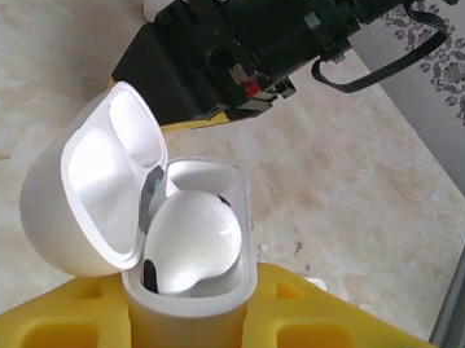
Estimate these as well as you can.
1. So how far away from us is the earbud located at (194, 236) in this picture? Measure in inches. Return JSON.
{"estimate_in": 3.1}
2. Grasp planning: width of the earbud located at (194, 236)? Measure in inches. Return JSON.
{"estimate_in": 0.6}
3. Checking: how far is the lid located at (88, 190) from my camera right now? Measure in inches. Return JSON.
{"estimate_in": 3.2}
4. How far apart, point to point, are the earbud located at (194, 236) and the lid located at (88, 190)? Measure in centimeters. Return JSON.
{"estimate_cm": 1.8}
